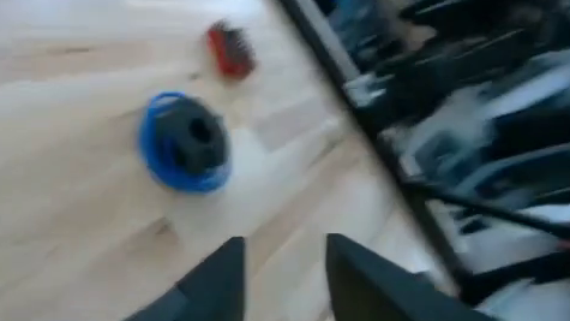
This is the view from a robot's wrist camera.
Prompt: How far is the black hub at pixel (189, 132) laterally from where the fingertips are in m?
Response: left: 0.059 meters

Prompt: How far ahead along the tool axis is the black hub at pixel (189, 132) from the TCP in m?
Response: 0.234 meters

